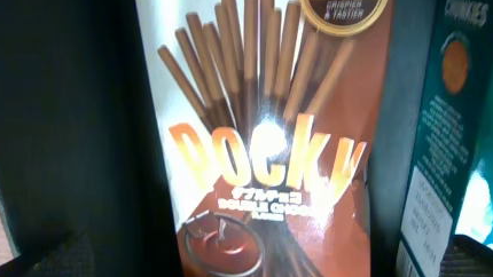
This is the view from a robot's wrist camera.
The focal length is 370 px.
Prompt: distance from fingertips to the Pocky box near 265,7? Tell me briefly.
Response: The gap is 2.7 inches.

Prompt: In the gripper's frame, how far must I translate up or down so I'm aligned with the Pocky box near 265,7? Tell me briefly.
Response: It's 2.1 inches up.

